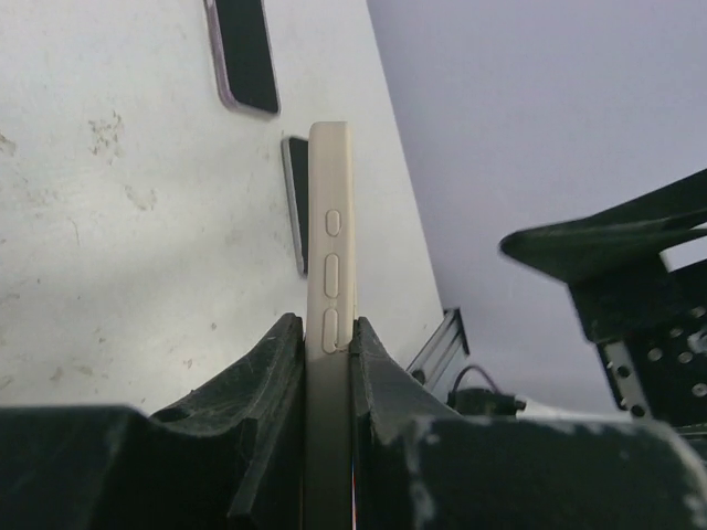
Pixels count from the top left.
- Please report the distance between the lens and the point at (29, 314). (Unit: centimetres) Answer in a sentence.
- Looking through the camera, the point at (29, 314) is about 26.0 centimetres away.
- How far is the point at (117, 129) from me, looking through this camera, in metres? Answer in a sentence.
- The point at (117, 129) lies at roughly 0.325 metres from the camera.
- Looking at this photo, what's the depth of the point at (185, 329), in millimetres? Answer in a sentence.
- The point at (185, 329) is at a depth of 352 millimetres.
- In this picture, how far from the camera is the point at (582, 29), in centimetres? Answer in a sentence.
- The distance between the lens and the point at (582, 29) is 65.9 centimetres.
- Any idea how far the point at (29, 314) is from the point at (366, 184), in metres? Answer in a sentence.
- Taking depth into account, the point at (29, 314) and the point at (366, 184) are 0.444 metres apart.
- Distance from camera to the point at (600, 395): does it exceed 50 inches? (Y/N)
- N
